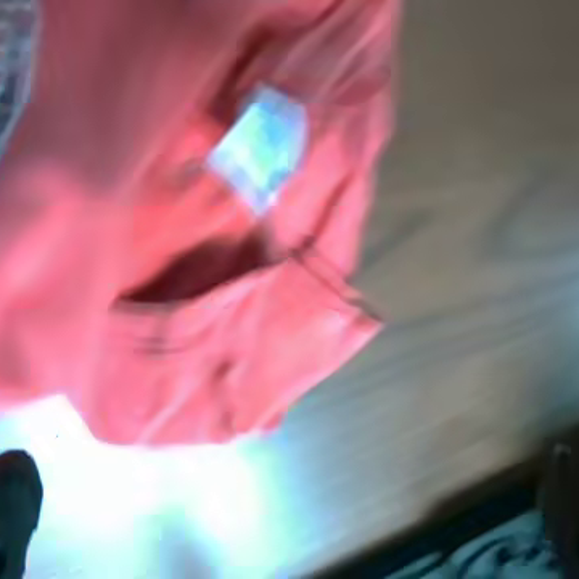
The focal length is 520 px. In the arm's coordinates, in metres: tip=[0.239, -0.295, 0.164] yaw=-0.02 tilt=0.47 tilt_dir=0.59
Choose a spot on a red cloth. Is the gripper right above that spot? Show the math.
Red cloth: at (47, 311)
Going straight down, the gripper lands at: (174, 323)
Gap right in the image ≈ -0.044 m
Gap up in the image ≈ 0.010 m
Image right, in the arm's axes = (cos(yaw), sin(yaw)) = (cos(-0.02), sin(-0.02)) = (1.000, -0.020)
Image up, in the arm's axes = (-sin(yaw), cos(yaw)) = (0.020, 1.000)
Move = gap right × image right + gap up × image up = -0.044 × (1.000, -0.020) + 0.010 × (0.020, 1.000) = (-0.044, 0.011) m
Target = tip + move = (0.239, -0.295) + (-0.044, 0.011) = (0.195, -0.284) m
Length of the move = √((-0.044)² + 0.011²) = 0.045 m
Lined up (within 0.02 m)? 0.045 ≥ 0.02, so no
